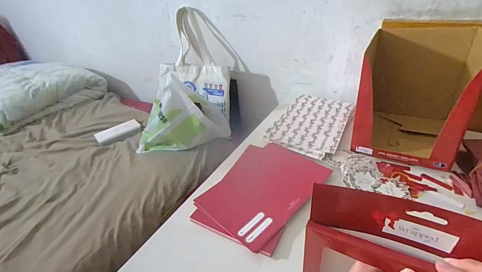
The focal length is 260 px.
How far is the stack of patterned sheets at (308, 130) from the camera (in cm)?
74.9
